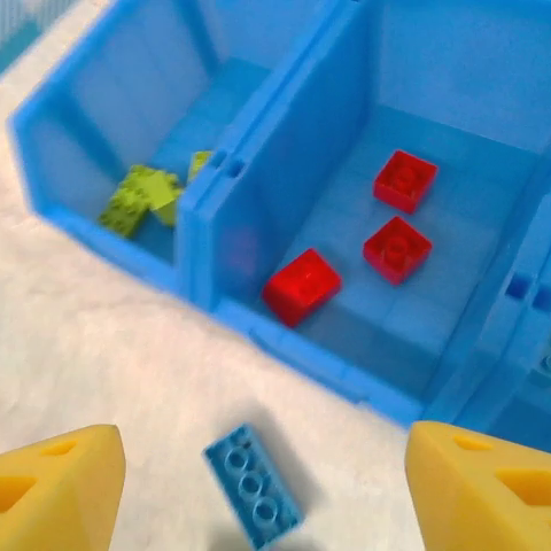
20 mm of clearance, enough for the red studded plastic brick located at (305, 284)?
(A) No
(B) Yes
A
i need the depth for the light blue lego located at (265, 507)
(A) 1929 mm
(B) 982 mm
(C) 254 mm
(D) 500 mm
C
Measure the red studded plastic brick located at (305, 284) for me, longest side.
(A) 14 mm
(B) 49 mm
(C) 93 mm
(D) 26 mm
B
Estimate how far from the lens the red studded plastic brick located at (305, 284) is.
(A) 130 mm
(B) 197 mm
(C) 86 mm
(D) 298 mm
D
